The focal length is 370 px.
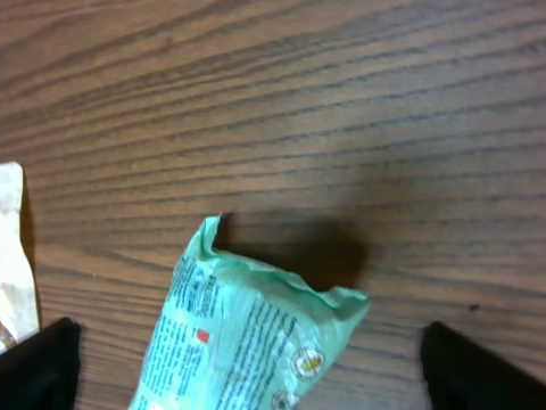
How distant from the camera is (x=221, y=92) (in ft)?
0.542

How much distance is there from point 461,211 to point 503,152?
0.086 feet

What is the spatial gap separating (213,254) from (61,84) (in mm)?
128

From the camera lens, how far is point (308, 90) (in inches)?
6.11

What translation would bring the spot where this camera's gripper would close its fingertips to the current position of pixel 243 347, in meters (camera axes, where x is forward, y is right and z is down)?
(0.038, -0.007, 0.017)

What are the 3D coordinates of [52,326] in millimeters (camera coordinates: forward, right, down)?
(81, -49, 27)

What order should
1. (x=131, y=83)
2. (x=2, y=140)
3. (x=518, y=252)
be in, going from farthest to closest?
(x=2, y=140), (x=131, y=83), (x=518, y=252)

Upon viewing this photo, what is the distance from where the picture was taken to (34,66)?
191mm

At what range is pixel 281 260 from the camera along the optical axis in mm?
164

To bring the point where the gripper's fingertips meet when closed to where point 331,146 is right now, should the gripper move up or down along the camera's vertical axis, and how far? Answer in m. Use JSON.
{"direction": "up", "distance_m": 0.059}

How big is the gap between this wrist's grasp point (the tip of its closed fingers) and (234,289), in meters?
0.039

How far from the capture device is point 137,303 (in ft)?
0.604

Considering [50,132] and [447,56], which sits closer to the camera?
[447,56]

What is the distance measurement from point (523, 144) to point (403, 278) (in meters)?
0.067

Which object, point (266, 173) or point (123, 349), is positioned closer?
point (266, 173)

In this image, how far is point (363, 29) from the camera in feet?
0.486

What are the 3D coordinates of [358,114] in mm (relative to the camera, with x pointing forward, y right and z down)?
(151, 35, -37)

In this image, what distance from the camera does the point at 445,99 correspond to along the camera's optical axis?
0.467 ft

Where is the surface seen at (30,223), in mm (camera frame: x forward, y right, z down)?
(198, -134, 10)

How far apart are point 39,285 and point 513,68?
0.245m

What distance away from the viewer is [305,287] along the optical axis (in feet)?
0.435

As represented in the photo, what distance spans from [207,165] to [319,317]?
84mm

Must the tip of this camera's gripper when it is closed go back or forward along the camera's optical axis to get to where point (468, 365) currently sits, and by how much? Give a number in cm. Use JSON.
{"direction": "back", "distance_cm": 2.0}

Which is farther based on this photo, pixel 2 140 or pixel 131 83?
pixel 2 140

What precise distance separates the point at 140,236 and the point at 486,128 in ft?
0.517

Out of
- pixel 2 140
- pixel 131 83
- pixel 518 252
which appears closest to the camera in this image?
pixel 518 252

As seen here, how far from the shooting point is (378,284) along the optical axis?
0.153 metres
